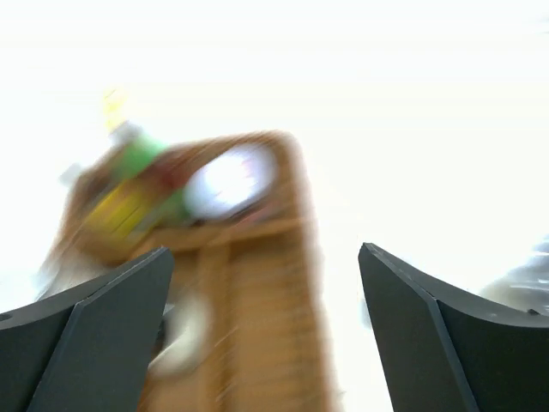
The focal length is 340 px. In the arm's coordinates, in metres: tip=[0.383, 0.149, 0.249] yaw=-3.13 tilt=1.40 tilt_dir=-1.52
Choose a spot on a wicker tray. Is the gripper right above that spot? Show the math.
Wicker tray: at (263, 364)
Spot straight below the gripper: (310, 326)
Offset right in the picture: about -0.053 m
Offset up in the picture: about -0.024 m
Picture right, in the arm's axes = (cos(yaw), sin(yaw)) = (cos(-3.13), sin(-3.13)) = (-1.000, -0.012)
Picture up, in the arm's axes = (-sin(yaw), cos(yaw)) = (0.012, -1.000)
Move = offset right * picture right + offset up * picture up = -0.053 * (-1.000, -0.012) + (-0.024) * (0.012, -1.000) = (0.053, 0.025) m
Target = tip + move = (0.383, 0.149) + (0.053, 0.025) = (0.436, 0.174) m
Distance to move = sqrt(0.053^2 + 0.025^2) = 0.059 m
Lined up (within 0.02 m)? 0.059 >= 0.02, so no
